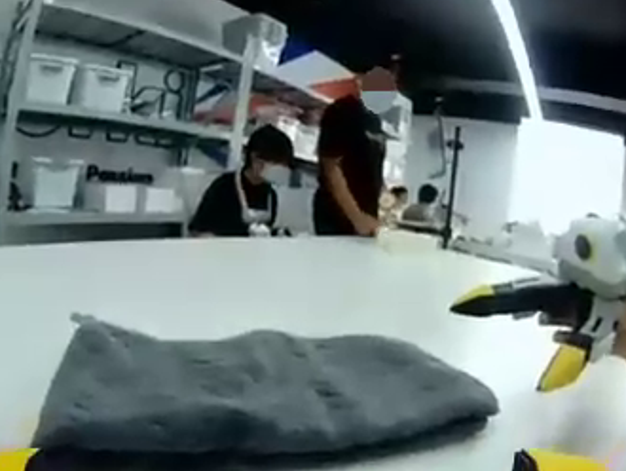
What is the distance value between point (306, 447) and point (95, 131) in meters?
2.730

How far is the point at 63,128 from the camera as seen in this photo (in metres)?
2.176

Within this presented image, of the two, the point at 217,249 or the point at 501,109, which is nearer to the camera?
the point at 217,249

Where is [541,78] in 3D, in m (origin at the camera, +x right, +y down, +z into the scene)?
(2.940, -2.067, 4.293)

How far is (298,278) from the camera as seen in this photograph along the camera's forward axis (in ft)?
2.602

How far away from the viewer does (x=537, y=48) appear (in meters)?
3.558

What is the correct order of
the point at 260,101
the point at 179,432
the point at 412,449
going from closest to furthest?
the point at 179,432 → the point at 412,449 → the point at 260,101

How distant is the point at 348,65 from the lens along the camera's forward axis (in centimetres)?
465.3

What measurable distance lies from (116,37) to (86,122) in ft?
1.949

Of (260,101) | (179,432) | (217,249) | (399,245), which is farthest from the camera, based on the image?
(260,101)

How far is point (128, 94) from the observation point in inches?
99.65

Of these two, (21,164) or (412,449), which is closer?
(412,449)

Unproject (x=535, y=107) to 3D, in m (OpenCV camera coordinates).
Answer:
(2.834, -1.682, 4.380)

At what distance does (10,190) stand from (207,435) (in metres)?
2.196

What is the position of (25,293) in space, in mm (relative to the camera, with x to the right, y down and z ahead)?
(-395, 70, 449)

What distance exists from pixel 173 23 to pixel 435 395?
10.595 feet

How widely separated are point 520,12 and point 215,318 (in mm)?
3922

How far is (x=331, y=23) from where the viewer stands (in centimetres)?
383.3

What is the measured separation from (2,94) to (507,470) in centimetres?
269.6

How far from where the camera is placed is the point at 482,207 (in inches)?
220.89

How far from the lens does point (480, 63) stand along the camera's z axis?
430.8 cm

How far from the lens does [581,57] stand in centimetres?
335.5

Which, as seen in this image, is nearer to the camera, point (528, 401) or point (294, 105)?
point (528, 401)
